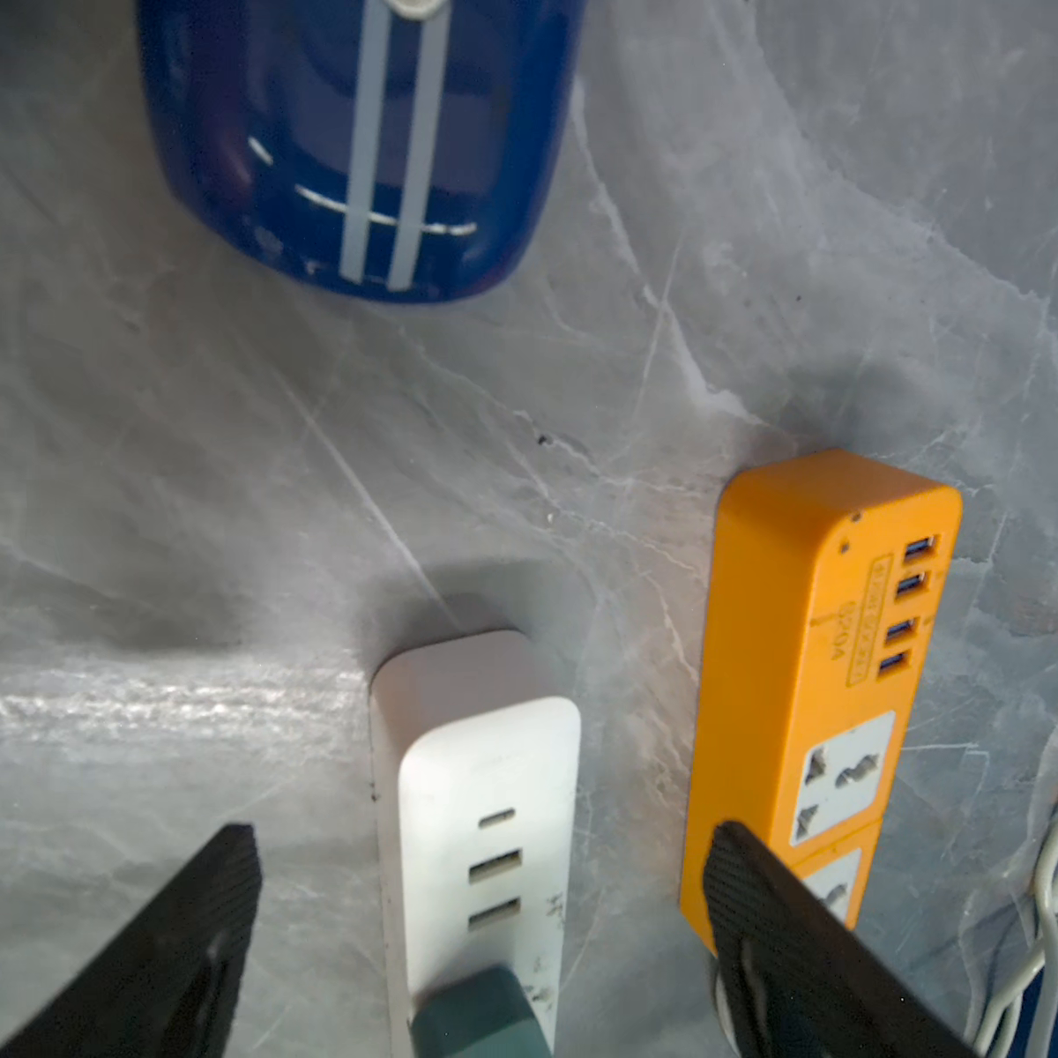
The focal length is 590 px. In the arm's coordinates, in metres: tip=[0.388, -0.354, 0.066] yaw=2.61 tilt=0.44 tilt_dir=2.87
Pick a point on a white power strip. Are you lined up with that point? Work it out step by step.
White power strip: pixel (473, 729)
Going straight down, the gripper lands at: (440, 762)
Error right in the picture ~ 0.006 m
Error up in the picture ~ 0.005 m
Picture right, in the arm's axes = (cos(yaw), sin(yaw)) = (cos(2.61), sin(2.61)) = (-0.862, 0.507)
Picture up, in the arm's axes = (-sin(yaw), cos(yaw)) = (-0.507, -0.862)
Move = error right * picture right + error up * picture up = 0.006 * (-0.862, 0.507) + 0.005 * (-0.507, -0.862) = (-0.008, -0.001) m
New position = tip + move = (0.388, -0.354) + (-0.008, -0.001) = (0.380, -0.355) m
Distance to move = sqrt((-0.008)**2 + (-0.001)**2) = 0.008 m
Lined up (within 0.02 m)? 0.008 < 0.02, so yes
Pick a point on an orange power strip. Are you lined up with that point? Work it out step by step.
Orange power strip: pixel (838, 531)
Going straight down, the gripper lands at: (440, 762)
Error right in the picture ~ 0.091 m
Error up in the picture ~ 0.033 m
Picture right, in the arm's axes = (cos(yaw), sin(yaw)) = (cos(2.61), sin(2.61)) = (-0.862, 0.507)
Picture up, in the arm's axes = (-sin(yaw), cos(yaw)) = (-0.507, -0.862)
Move = error right * picture right + error up * picture up = 0.091 * (-0.862, 0.507) + 0.033 * (-0.507, -0.862) = (-0.095, 0.018) m
New position = tip + move = (0.388, -0.354) + (-0.095, 0.018) = (0.293, -0.336) m
Distance to move = sqrt((-0.095)**2 + 0.018**2) = 0.097 m
Lined up (within 0.02 m)? 0.097 >= 0.02, so no
